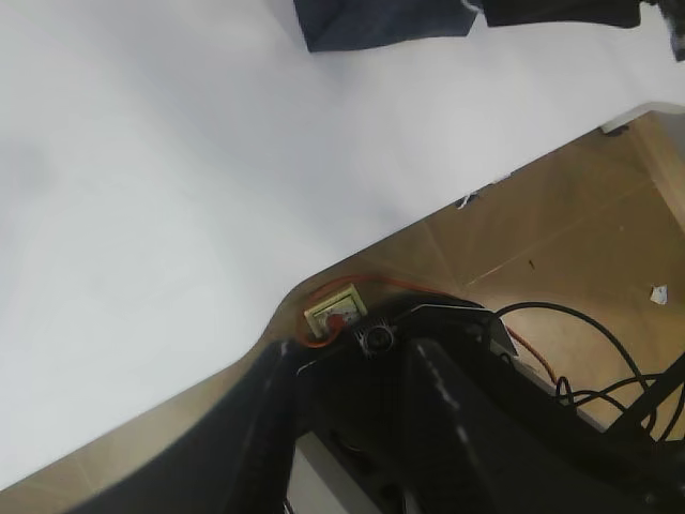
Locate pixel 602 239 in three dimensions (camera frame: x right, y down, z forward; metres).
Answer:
(0.673, 0.000, 1.378)

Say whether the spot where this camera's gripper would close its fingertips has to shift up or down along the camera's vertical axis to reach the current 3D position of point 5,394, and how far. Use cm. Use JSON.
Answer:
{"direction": "down", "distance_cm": 5.8}

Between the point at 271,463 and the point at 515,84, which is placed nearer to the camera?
the point at 271,463

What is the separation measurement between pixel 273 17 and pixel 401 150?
0.13 meters

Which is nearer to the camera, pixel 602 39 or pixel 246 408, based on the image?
pixel 246 408

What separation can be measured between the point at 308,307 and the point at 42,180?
3.184 ft

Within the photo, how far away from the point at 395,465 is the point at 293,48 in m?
0.64

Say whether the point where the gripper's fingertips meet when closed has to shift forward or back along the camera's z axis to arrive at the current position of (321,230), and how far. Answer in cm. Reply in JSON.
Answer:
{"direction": "forward", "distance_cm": 25.6}

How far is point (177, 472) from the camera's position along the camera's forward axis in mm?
69

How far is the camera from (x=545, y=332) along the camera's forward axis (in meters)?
1.34

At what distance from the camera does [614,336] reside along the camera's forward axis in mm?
1364

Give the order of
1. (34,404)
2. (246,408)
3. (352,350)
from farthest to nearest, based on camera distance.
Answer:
(352,350) > (34,404) > (246,408)

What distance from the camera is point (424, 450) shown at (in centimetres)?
9.9

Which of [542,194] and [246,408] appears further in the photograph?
[542,194]

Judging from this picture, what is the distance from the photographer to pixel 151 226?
0.35m

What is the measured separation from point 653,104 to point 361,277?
2.874 feet

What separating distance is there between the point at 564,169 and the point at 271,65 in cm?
116.8

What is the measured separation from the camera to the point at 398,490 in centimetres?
76.4

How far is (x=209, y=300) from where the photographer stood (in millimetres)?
353

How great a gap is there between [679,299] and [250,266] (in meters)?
1.43

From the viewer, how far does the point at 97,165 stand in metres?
0.34

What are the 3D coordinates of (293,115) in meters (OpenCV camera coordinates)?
(-0.035, -0.089, 0.378)

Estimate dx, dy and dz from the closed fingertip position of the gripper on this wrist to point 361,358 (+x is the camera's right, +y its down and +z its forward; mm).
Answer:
(37, 218, 1006)

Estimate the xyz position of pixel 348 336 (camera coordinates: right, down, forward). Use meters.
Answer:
(0.013, 0.222, 1.202)

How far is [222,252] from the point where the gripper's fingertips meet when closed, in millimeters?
254

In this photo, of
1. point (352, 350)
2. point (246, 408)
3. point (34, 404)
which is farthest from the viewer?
point (352, 350)

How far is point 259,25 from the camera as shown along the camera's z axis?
0.38 meters
